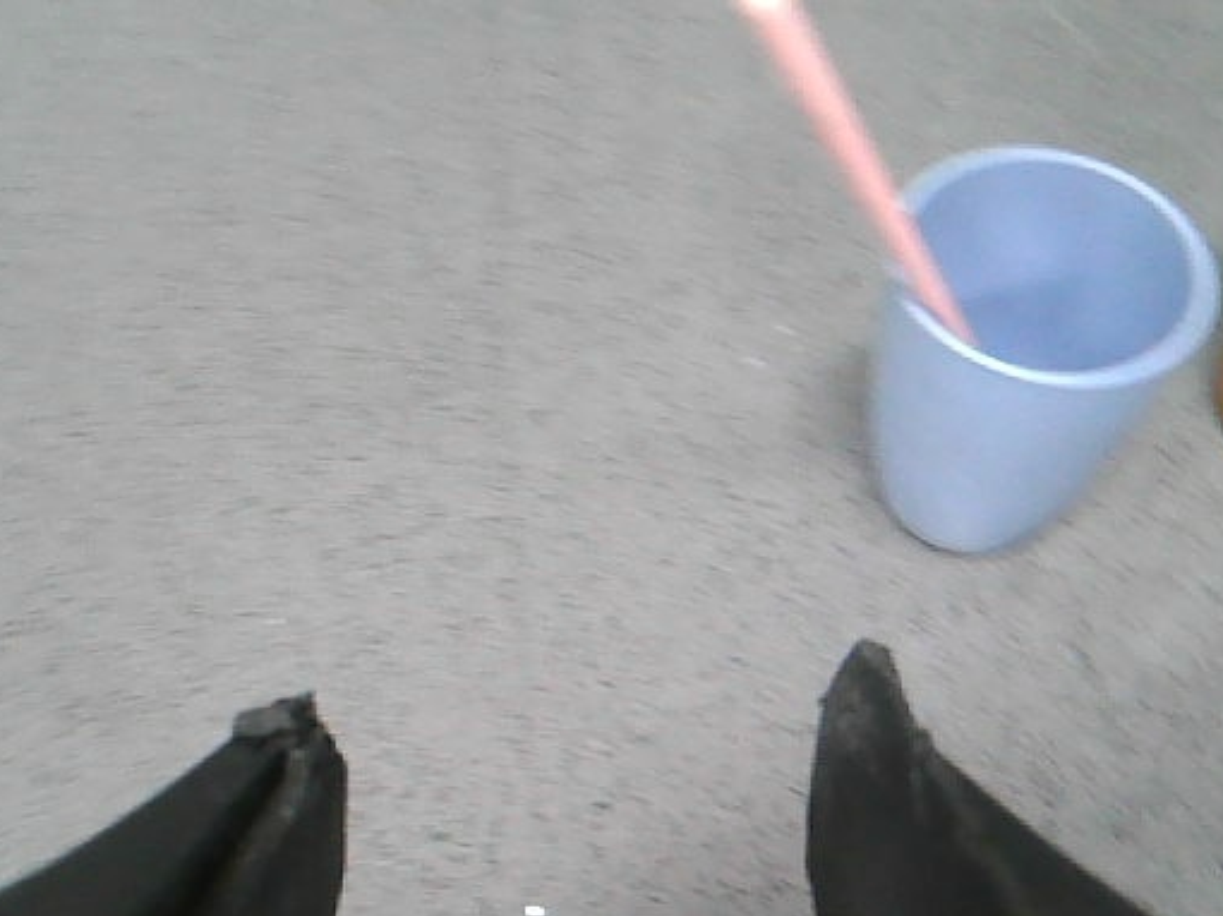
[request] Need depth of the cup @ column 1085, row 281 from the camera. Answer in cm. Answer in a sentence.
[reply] Looking through the camera, the cup @ column 1085, row 281 is about 34 cm away.
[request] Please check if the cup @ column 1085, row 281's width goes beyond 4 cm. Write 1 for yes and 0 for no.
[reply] 1
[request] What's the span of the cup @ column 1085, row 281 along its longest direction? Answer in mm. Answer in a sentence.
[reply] At full length, the cup @ column 1085, row 281 measures close to 113 mm.
